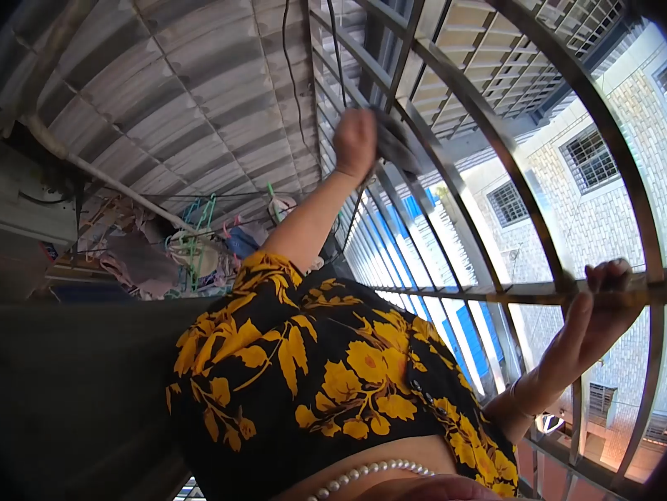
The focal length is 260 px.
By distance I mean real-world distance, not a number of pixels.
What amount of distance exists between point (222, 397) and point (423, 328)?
34.4cm

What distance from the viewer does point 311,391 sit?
0.160 metres

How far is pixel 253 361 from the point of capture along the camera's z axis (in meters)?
0.156

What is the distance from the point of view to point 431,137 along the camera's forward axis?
12.38 inches

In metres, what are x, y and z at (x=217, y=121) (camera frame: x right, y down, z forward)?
(-0.335, -0.371, 0.619)

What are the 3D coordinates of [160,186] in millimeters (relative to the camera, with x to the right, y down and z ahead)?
(-620, -228, 748)

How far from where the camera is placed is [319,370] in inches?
6.93

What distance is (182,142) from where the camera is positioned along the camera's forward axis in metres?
0.637

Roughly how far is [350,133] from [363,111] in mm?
41

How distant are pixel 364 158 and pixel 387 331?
0.256 metres

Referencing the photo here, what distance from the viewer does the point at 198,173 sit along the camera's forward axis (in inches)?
32.62

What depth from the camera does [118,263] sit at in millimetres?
1014

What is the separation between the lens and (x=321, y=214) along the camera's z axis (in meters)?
0.390

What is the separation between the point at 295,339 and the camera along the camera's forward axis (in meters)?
0.190

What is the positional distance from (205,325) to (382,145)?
0.358 metres

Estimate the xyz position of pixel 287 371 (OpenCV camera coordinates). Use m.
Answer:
(-0.032, 0.086, 0.166)
